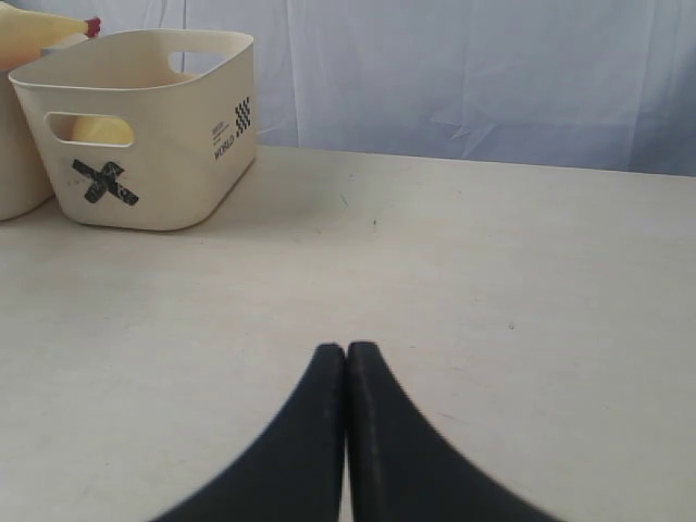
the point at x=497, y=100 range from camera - 28.5 in
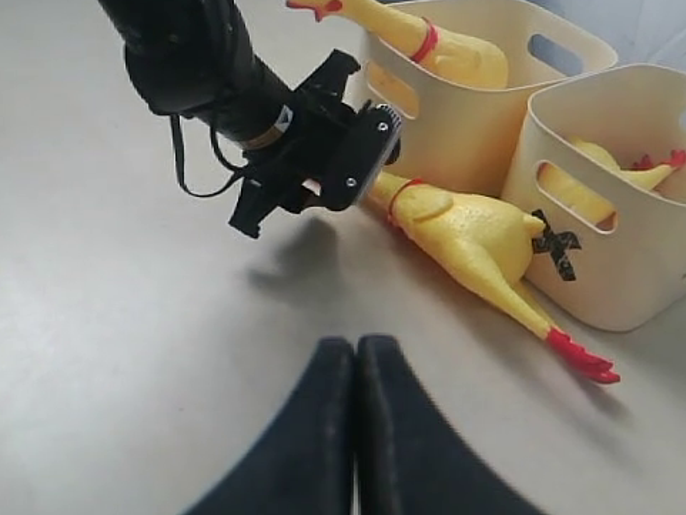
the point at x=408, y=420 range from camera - 3.5 in
